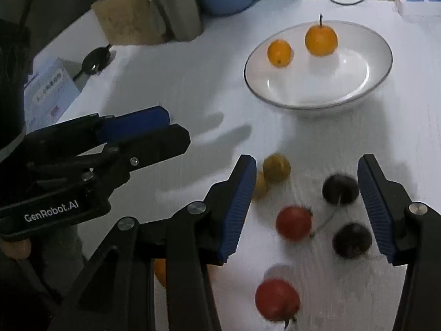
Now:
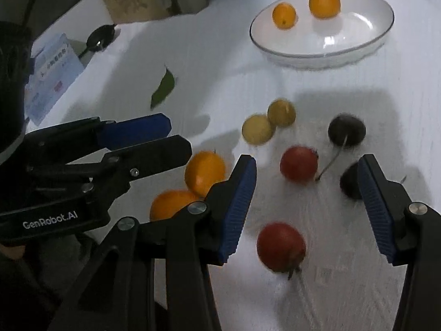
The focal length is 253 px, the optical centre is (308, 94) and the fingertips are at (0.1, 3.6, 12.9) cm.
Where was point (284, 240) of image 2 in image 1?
[280, 295]
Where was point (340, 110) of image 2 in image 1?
[335, 167]
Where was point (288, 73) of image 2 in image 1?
[283, 121]
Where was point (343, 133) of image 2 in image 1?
[337, 193]
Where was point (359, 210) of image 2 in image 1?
[350, 266]
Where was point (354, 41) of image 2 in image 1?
[351, 85]
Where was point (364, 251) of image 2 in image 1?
[354, 302]
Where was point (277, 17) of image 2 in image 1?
[272, 55]
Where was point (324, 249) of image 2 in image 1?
[317, 301]
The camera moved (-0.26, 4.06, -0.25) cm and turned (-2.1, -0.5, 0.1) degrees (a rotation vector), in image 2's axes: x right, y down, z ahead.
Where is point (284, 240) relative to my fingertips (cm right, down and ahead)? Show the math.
Same point in image 1: (280, 295)
Lens distortion: too large to triangulate
Estimated depth ≈ 12.6 cm
Right of the camera ≈ -1.4 cm
Down from the camera ≈ 8.3 cm
Offset = (right, down, depth) - fingertips = (-1.4, 8.3, 12.6) - (0.1, 3.6, 12.9) = (-1.5, 4.7, -0.3) cm
If I closed now, would that point be between the fingertips? no
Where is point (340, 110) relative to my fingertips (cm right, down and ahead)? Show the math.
Same point in image 1: (335, 167)
Lens distortion: small
Corrected for the turn = (335, 167) rotated by (2.1, 0.5, -0.1) degrees = (337, 157)
Shift in y = 157 - 110 = 47 px
Pixels from centre = 157 - 94 = 63 px
Depth = (focal length × move down - pixels from centre × move ahead) / shift = (253 × 4.06 - 63 × (-0.25)) / 47 = (1027.18 - (-15.75)) / 47 = 1042.93 / 47 = 22.2 cm
Right of the camera = (x - centre x) × depth / focal length = (340 - 308) × 22.2 / 253 = 2.8 cm
Down from the camera = (y - centre y) × depth / focal length = (110 - 94) × 22.2 / 253 = 1.4 cm
Offset = (right, down, depth) - fingertips = (2.8, 1.4, 22.2) - (0.1, 3.6, 12.9) = (2.7, -2.2, 9.3) cm
If I closed now, would that point be between the fingertips? no
